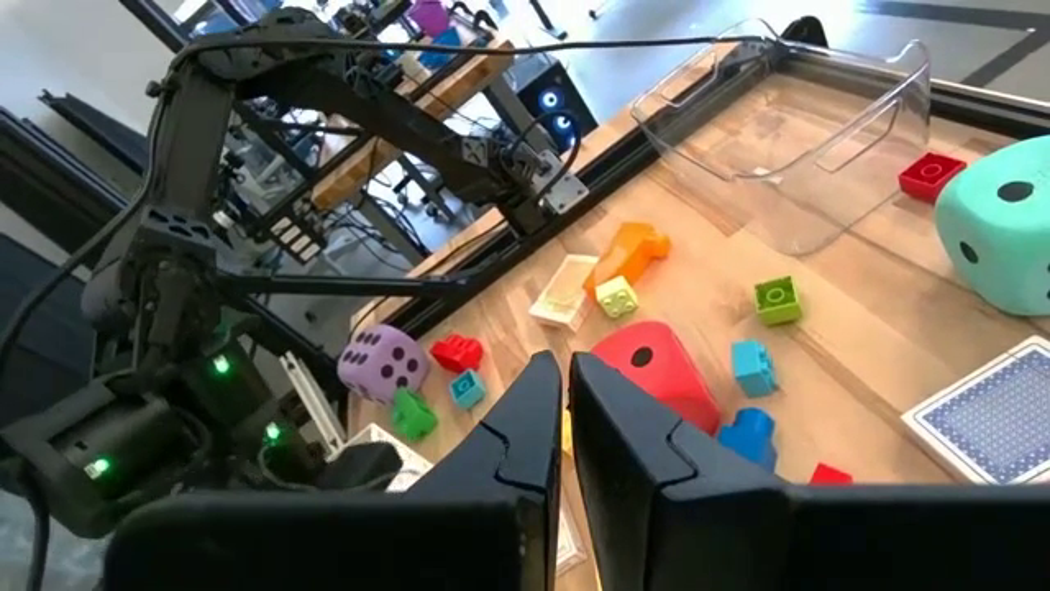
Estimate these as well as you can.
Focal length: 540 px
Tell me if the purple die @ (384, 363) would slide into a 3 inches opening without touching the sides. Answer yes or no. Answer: No.
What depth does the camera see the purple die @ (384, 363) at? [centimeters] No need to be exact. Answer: Around 64 centimeters.
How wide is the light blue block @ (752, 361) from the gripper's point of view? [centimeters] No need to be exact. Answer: That'd be about 3 centimeters.
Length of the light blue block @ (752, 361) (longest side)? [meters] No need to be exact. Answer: Best guess, 0.04 meters.
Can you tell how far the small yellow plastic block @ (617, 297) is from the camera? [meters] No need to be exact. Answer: Approximately 0.54 meters.
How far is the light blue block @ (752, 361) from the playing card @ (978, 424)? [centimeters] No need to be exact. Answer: Estimated: 13 centimeters.
